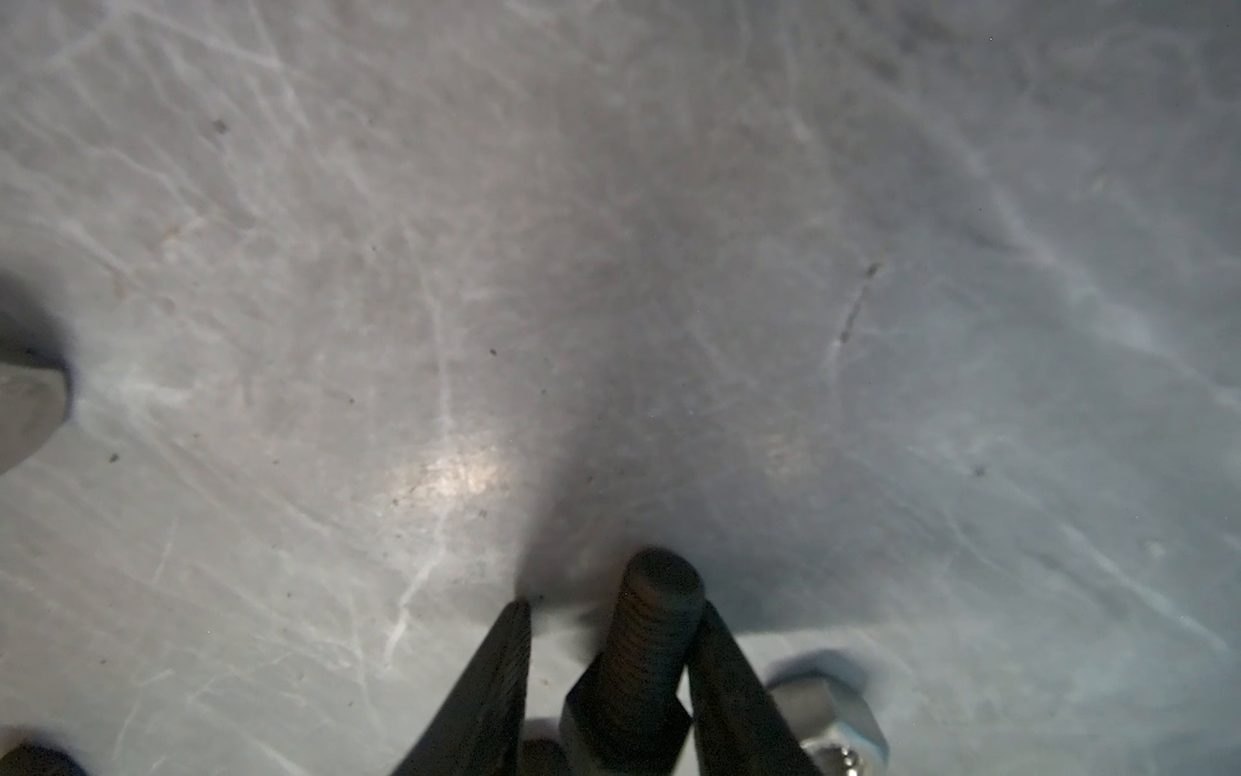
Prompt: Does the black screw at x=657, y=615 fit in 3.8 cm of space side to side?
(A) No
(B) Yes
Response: (B) Yes

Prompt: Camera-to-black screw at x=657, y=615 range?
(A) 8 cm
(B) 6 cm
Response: (A) 8 cm

